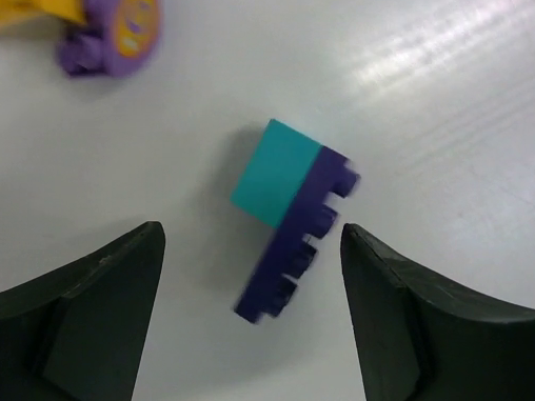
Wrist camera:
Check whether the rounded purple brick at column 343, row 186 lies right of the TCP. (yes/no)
yes

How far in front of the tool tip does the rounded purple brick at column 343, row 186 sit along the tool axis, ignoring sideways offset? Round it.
1 centimeter

